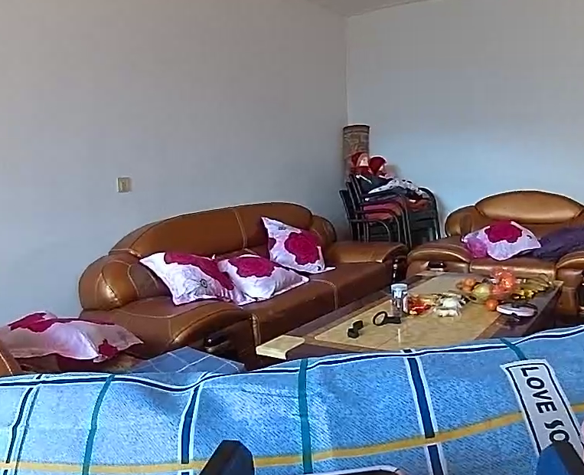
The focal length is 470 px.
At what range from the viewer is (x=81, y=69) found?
248.5cm

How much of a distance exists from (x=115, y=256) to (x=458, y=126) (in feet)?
10.053

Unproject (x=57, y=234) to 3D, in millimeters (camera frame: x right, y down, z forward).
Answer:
(-1313, -67, 2390)

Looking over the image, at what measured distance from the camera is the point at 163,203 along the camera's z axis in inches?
116.88

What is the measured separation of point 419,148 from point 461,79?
2.523 ft

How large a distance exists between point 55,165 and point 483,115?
11.110 ft

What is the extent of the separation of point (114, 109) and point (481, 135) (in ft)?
9.799

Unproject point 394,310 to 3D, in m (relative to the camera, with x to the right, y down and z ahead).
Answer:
(0.376, 0.268, 1.688)

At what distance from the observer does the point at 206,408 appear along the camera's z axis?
0.985ft

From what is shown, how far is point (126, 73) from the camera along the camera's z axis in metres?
2.739

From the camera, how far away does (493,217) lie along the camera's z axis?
3493 mm

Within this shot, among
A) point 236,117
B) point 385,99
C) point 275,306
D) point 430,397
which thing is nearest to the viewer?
point 430,397

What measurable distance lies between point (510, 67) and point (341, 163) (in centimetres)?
181.6

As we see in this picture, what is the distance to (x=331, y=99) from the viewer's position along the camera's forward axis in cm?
438.9

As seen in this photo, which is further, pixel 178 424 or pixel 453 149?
pixel 453 149

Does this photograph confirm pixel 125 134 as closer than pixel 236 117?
Yes

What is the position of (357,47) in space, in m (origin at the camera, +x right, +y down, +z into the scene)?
(0.580, -1.951, 4.516)

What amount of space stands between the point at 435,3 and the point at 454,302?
348.0 cm

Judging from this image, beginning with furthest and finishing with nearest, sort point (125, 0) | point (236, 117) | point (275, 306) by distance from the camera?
point (236, 117), point (125, 0), point (275, 306)

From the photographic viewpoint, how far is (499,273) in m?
1.985

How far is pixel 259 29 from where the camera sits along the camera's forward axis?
3655mm

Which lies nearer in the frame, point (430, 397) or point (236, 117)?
point (430, 397)

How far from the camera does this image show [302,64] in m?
4.084
